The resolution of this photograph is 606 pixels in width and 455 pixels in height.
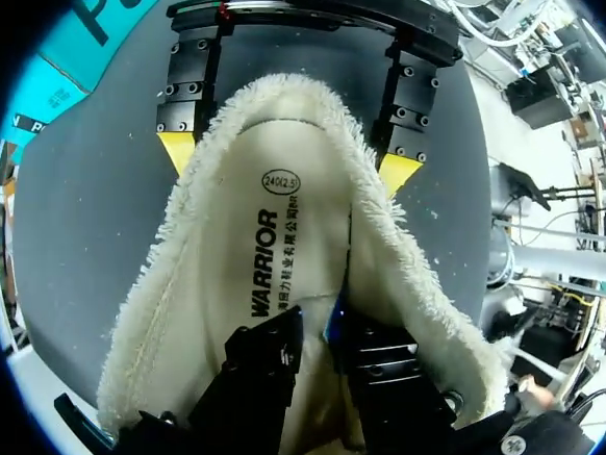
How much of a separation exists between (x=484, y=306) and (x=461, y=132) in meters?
0.838

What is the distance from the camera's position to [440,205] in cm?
12.5

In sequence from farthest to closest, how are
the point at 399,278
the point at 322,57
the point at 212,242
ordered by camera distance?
1. the point at 322,57
2. the point at 212,242
3. the point at 399,278

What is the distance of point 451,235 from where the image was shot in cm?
12.6

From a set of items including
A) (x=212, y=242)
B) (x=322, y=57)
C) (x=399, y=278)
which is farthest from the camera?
(x=322, y=57)

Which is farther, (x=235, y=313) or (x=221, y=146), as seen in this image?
(x=235, y=313)

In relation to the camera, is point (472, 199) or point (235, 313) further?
point (472, 199)

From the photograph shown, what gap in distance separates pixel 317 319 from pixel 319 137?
0.089m

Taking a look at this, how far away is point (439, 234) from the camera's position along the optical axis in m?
0.125

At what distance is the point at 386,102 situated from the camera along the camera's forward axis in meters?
0.078

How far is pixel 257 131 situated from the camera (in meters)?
0.097

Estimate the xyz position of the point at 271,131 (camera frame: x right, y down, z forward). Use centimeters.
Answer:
(-1.6, -4.6, 9.9)

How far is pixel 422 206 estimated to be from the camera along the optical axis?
0.406 feet

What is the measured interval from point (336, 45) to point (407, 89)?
97mm

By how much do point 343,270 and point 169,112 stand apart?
10.8 centimetres

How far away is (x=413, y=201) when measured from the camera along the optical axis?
0.123 metres

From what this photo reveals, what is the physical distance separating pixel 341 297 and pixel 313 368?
0.041m

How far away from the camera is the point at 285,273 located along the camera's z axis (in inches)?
4.09

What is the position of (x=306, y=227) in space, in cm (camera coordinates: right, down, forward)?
(0.2, 0.0, 10.5)

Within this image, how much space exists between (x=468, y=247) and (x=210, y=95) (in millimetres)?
182

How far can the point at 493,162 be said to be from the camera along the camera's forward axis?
59.4 cm

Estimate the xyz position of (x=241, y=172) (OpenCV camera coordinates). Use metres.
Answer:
(-0.029, -0.026, 0.099)
